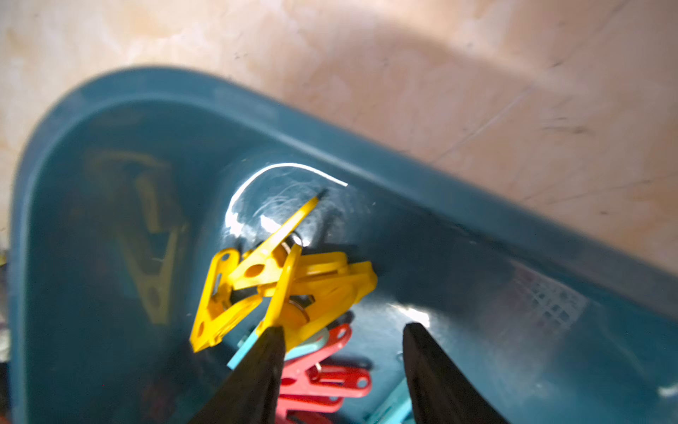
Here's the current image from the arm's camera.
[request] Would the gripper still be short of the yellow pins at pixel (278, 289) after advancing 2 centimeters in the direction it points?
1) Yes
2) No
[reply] 2) No
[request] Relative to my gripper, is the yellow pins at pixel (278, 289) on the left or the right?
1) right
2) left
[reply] 2) left
